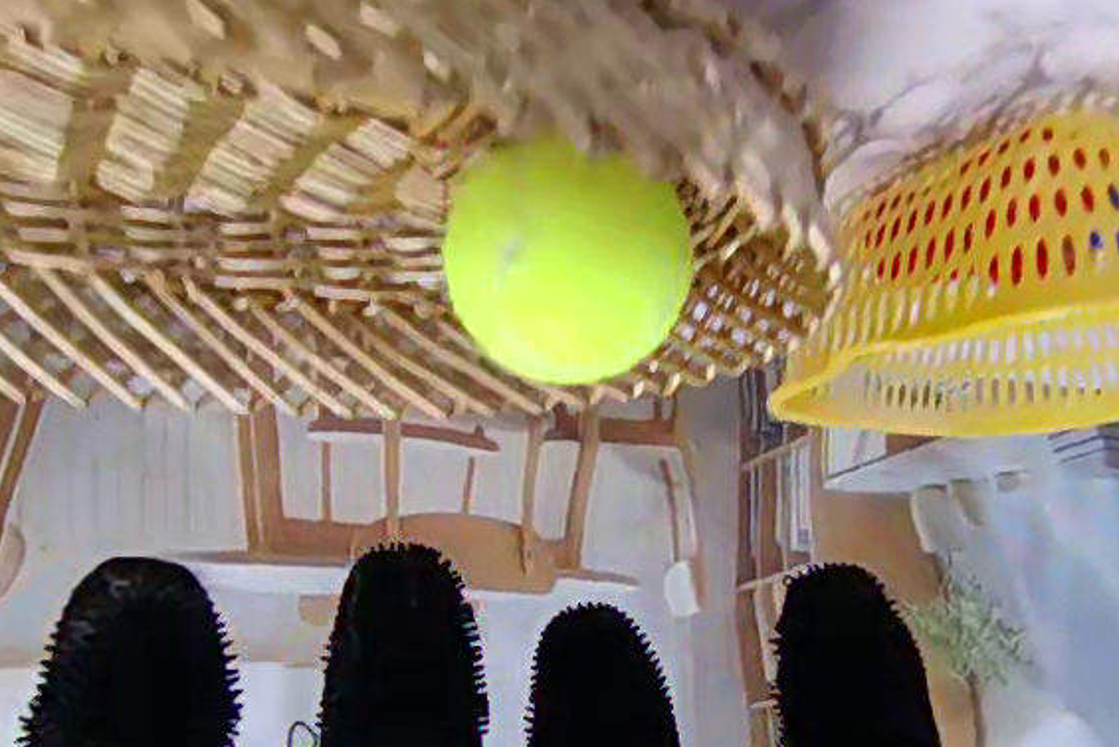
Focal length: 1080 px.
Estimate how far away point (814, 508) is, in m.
1.08
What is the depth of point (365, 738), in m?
0.11
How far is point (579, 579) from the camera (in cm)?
86.8
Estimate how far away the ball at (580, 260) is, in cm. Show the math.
True size ≈ 6.2 cm
Endpoints: (444, 260), (692, 260)
Size in the image = 692 - 444 = 248 px
Distance = focal length × true size / size in the image = 1080 × 6.2 / 248 = 27.0 cm
